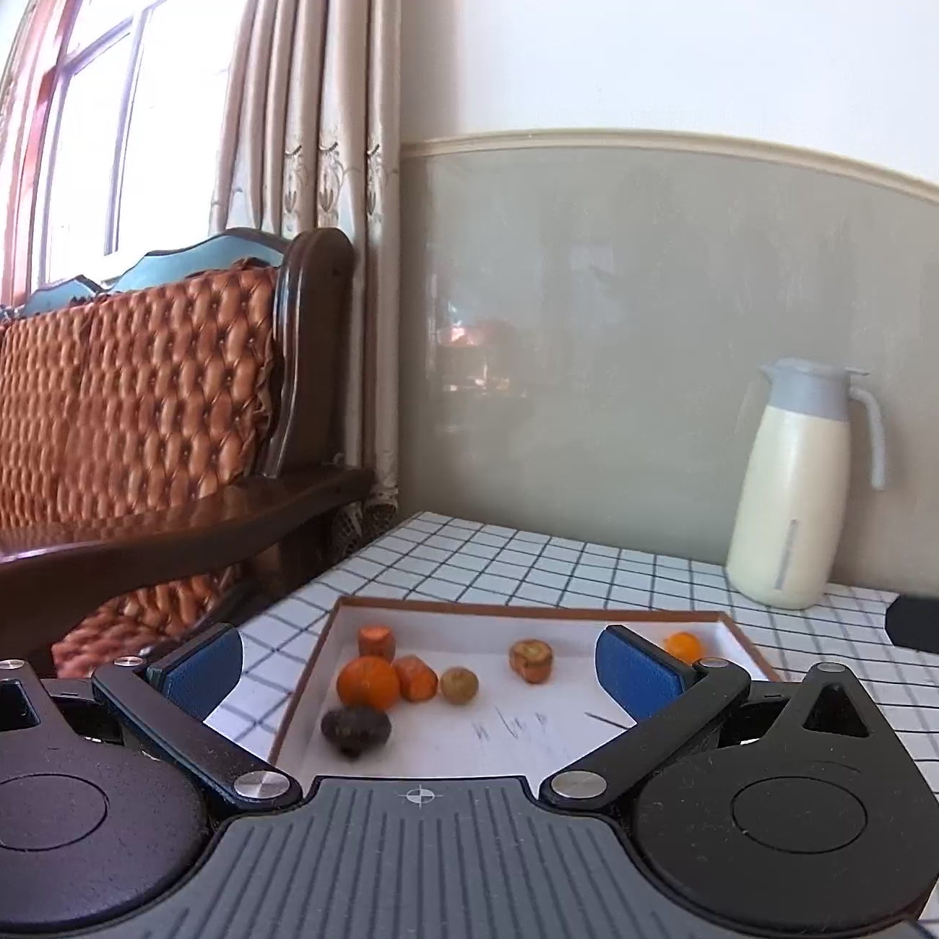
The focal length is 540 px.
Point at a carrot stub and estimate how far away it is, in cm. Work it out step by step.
Pixel: (530, 659)
Edges: (531, 638), (531, 684)
Apparent size = 684 - 638 = 46 px
True size ~ 3.6 cm
Depth = focal length * true size / apparent size = 540 * 3.6 / 46 = 42.3 cm
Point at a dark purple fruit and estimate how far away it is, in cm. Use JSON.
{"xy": [355, 730], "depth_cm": 30.5}
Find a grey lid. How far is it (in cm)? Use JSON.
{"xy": [809, 390], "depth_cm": 45.8}
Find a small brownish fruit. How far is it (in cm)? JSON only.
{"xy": [459, 685], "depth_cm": 36.7}
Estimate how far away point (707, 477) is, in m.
0.648
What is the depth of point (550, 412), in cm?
72.6
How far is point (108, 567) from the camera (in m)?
0.378
